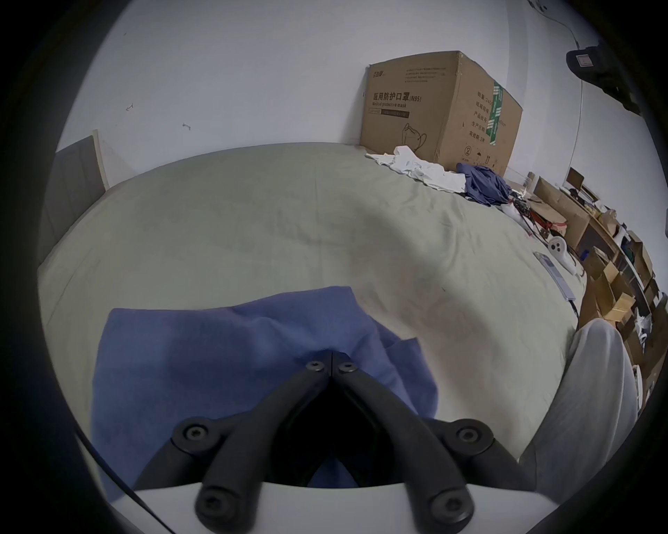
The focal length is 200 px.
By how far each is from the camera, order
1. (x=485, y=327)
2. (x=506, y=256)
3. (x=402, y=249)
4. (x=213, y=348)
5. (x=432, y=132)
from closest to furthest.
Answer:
(x=213, y=348), (x=485, y=327), (x=402, y=249), (x=506, y=256), (x=432, y=132)

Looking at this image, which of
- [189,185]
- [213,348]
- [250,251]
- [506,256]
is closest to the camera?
[213,348]

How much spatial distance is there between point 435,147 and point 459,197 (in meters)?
0.221

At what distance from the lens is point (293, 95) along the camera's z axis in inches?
27.94

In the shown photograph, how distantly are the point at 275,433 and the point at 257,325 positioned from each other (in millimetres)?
93

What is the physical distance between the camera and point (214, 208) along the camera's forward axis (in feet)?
0.962

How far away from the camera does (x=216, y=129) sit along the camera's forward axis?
27.23 inches

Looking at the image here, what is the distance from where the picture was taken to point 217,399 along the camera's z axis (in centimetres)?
9.9

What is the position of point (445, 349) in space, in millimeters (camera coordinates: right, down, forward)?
(98, 72, 147)

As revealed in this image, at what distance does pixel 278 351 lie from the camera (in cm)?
12.5

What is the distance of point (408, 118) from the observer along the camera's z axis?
59.6 centimetres

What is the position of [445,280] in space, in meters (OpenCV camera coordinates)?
(0.132, 0.015, 0.212)

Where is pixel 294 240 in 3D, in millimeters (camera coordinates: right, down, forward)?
(-49, -33, 240)

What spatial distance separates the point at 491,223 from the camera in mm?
375

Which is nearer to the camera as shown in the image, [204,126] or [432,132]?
[432,132]

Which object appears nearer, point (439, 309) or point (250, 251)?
point (439, 309)

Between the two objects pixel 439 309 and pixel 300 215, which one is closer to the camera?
pixel 439 309

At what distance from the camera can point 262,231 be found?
0.250 meters

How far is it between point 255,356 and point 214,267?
124 mm

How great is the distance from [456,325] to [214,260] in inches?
10.66

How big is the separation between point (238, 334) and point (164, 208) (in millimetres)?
370

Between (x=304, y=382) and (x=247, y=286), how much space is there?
0.429ft

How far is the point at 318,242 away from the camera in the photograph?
0.241m
